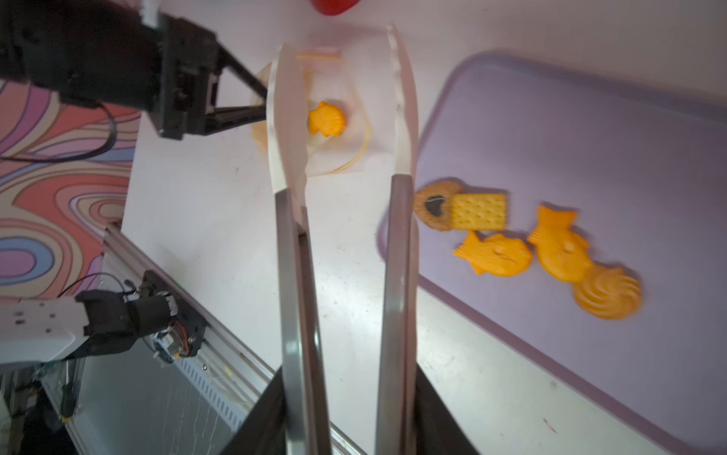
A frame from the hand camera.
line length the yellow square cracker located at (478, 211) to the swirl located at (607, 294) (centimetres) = 11.6
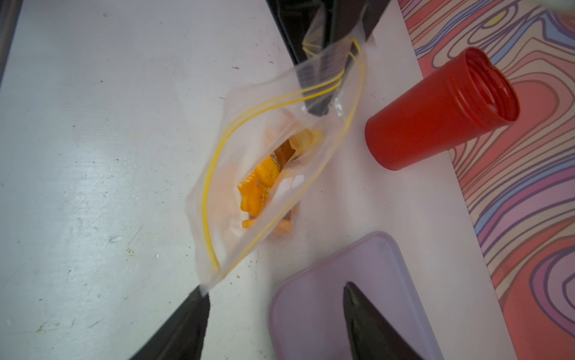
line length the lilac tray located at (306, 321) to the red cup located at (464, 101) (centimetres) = 31.0
